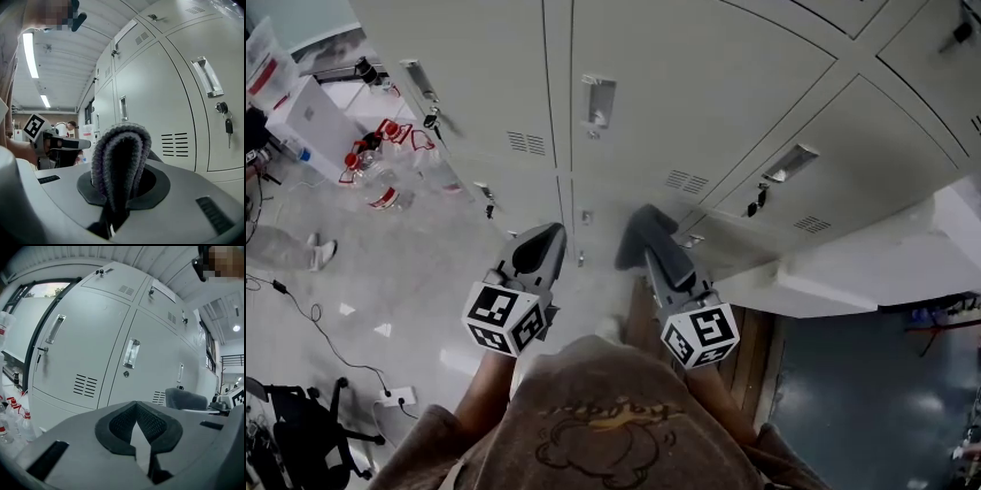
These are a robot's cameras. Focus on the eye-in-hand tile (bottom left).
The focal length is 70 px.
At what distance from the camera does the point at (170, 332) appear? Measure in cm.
Approximately 29.5 cm

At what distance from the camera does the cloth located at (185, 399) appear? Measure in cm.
Approximately 12.8 cm

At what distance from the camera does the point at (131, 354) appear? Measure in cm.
Approximately 25.0 cm

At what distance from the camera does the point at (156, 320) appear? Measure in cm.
Approximately 27.6 cm

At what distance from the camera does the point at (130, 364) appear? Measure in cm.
Approximately 24.9 cm

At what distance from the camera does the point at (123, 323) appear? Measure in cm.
Approximately 24.4 cm

